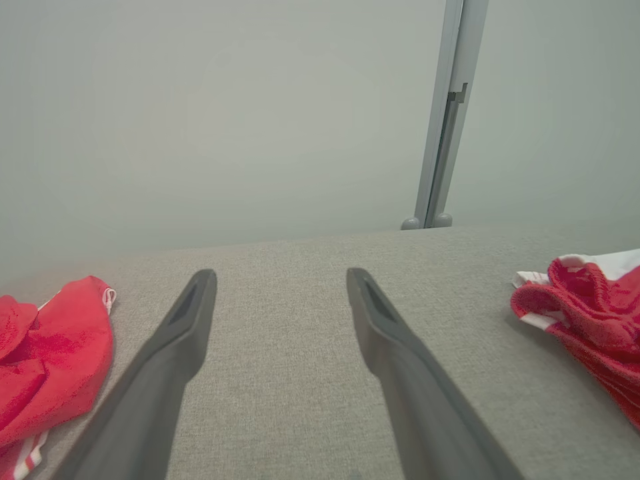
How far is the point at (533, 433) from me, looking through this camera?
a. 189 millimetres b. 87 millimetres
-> a. 189 millimetres
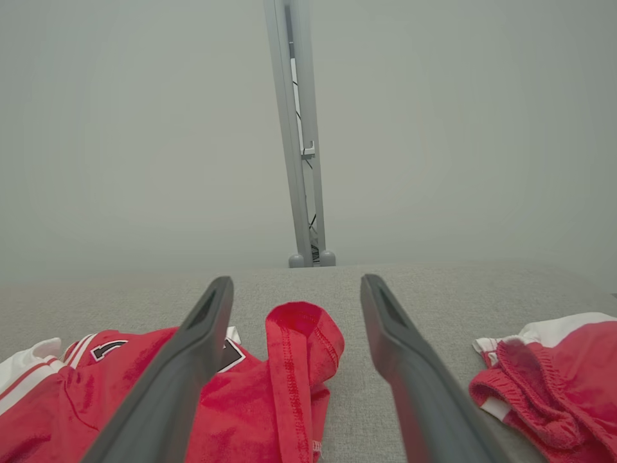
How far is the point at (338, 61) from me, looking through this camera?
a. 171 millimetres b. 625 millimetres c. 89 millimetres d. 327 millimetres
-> b. 625 millimetres
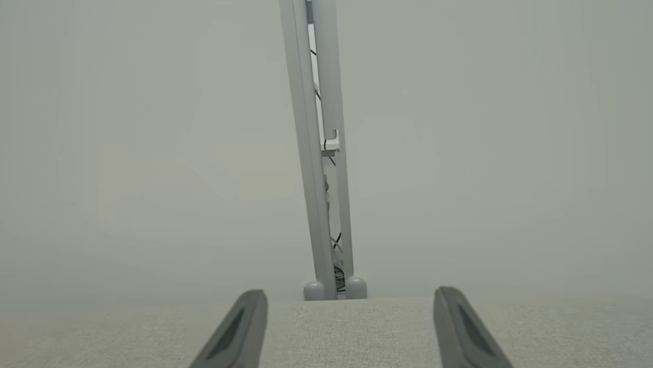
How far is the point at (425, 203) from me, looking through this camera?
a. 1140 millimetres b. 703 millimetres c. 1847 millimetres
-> b. 703 millimetres
